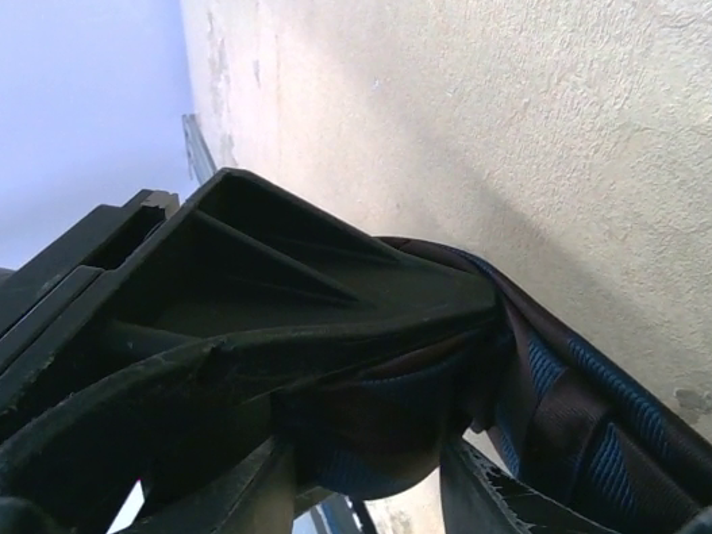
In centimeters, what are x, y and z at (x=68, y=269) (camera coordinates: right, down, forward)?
(-6.0, 0.1, 12.5)

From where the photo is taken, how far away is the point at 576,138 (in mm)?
123

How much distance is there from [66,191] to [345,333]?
0.75 meters

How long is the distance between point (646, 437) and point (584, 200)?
50 mm

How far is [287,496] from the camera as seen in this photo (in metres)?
0.12

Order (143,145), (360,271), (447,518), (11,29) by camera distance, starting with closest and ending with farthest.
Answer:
(447,518) → (360,271) → (11,29) → (143,145)

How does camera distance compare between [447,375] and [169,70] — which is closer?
[447,375]

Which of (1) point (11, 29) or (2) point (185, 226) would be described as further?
(1) point (11, 29)

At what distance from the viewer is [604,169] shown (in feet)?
0.38

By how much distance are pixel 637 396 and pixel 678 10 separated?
0.229ft

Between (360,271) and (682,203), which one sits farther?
(360,271)

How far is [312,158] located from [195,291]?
18.0 cm

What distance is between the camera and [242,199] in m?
0.15

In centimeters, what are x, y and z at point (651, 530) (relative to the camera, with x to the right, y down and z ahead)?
(5.5, 4.9, 10.4)

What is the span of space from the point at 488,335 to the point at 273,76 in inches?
9.91

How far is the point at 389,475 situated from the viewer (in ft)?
0.47

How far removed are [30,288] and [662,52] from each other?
126 millimetres

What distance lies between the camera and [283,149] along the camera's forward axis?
0.36 meters

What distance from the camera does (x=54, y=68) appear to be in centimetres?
67.7

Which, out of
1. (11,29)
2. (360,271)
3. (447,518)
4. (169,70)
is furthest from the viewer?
(169,70)

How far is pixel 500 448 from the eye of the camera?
153 millimetres

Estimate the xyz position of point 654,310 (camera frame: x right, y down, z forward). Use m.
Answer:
(0.058, 0.008, 0.110)

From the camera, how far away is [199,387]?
4.22 inches
